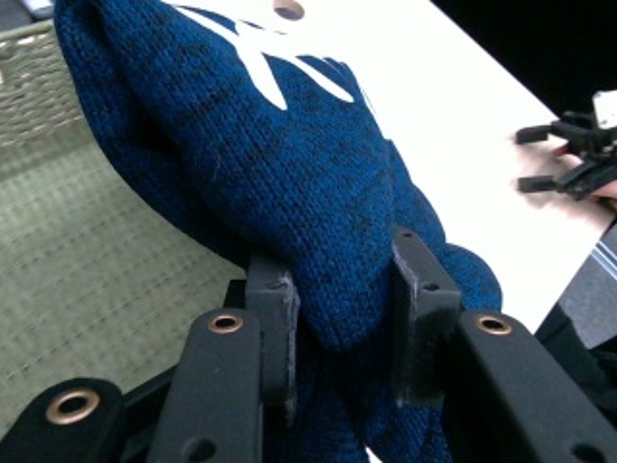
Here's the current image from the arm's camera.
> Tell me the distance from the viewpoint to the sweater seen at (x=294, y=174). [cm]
About 8 cm from the camera.
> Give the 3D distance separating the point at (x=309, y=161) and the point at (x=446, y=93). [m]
That's roughly 0.58 m.
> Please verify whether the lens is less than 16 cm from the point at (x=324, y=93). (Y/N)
Y
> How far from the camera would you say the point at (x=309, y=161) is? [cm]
9 cm, roughly.
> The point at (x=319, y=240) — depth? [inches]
Estimated at 3 in.
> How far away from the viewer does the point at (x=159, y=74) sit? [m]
About 0.08 m.
